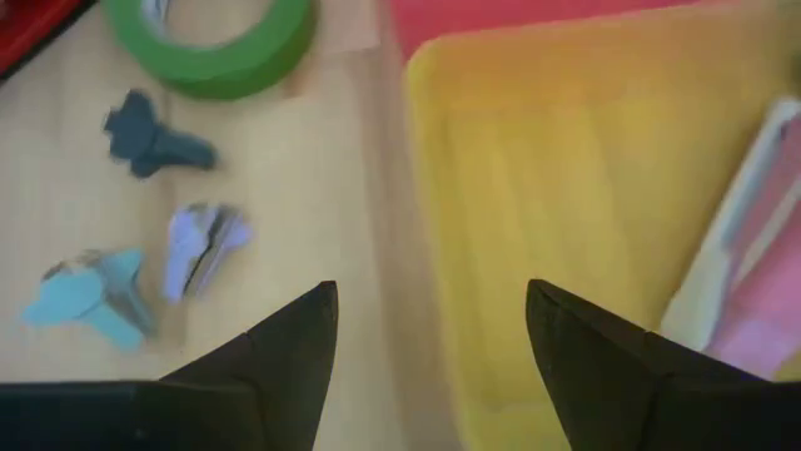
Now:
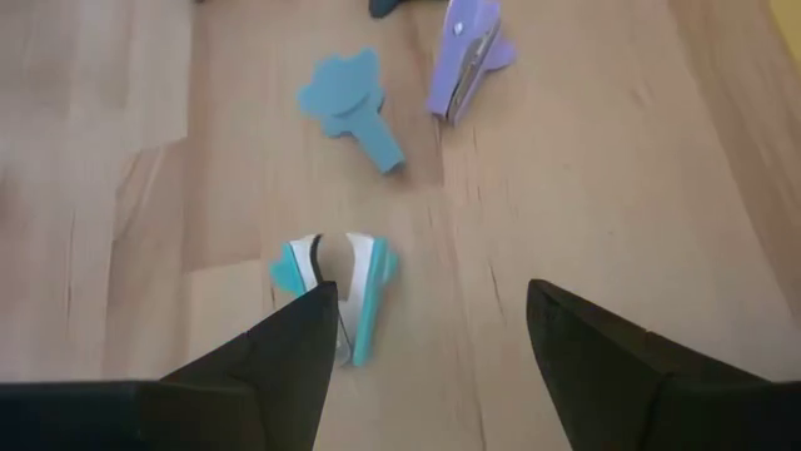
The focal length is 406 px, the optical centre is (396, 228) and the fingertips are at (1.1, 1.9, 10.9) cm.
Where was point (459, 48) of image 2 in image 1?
[183, 257]
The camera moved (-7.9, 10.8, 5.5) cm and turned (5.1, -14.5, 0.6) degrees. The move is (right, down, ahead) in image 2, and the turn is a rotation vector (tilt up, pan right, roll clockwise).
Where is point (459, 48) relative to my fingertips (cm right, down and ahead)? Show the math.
Match in image 1: (183, 257)
Lens distortion: small
With the camera's turn undone = (183, 257) rotated by (-5.1, 14.5, -0.6) degrees = (300, 291)
Shift in y = 291 - 48 = 243 px
Pixels from centre = 291 - 228 = 63 px
Depth = (focal length * move down - pixels from centre * move ahead) / shift = (406 * 10.8 - 63 * 5.5) / 243 = (4384.8 - 346.5) / 243 = 4038.3 / 243 = 16.6 cm
Right of the camera = (x - centre x) * depth / focal length = (459 - 396) * 16.6 / 406 = 2.6 cm
Down from the camera = (y - centre y) * depth / focal length = (48 - 228) * 16.6 / 406 = -7.4 cm
Offset = (right, down, depth) - fingertips = (2.6, -7.4, 16.6) - (1.1, 1.9, 10.9) = (1.5, -9.3, 5.7) cm
Between the fingers? no
